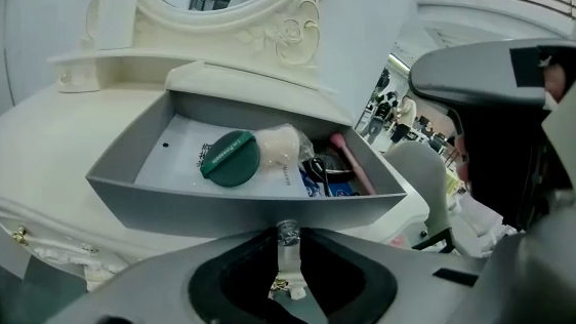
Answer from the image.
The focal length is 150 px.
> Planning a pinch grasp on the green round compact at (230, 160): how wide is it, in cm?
I'd estimate 5.9 cm.
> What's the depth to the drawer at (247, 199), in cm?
Roughly 9.6 cm.
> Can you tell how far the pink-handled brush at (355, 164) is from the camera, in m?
Roughly 0.183 m.
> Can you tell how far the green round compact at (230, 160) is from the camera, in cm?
13.6 cm or so.
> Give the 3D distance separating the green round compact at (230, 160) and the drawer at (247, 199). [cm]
About 5.3 cm, straight-line.
